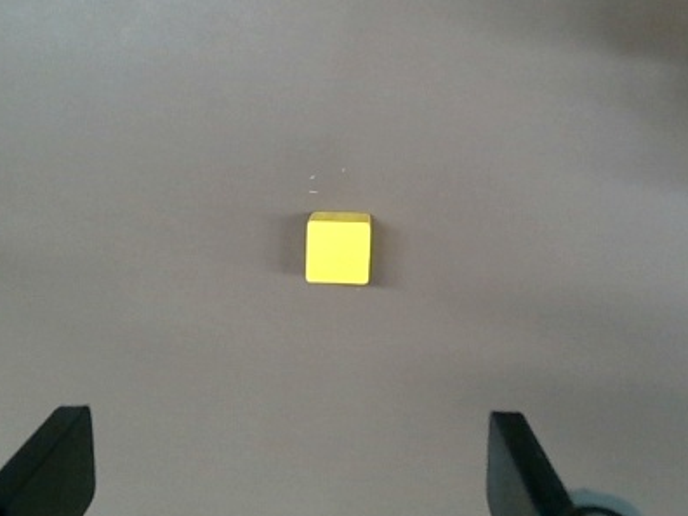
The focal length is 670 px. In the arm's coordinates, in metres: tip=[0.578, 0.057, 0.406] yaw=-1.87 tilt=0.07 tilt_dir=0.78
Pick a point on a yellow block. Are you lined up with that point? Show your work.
Yellow block: at (339, 237)
Going straight down, the gripper lands at: (352, 219)
Gap right in the picture ≈ -0.010 m
Gap up in the picture ≈ -0.011 m
Picture right, in the arm's axes = (cos(yaw), sin(yaw)) = (cos(-1.87), sin(-1.87)) = (-0.295, -0.956)
Picture up, in the arm's axes = (-sin(yaw), cos(yaw)) = (0.956, -0.295)
Move = gap right · picture right + gap up · picture up = -0.010 · (-0.295, -0.956) + (-0.011) · (0.956, -0.295) = (-0.008, 0.013) m
Target = tip + move = (0.578, 0.057) + (-0.008, 0.013) = (0.570, 0.070) m
Length of the move = √((-0.008)² + 0.013²) = 0.015 m
Lined up (within 0.02 m)? 0.015 < 0.02, so yes
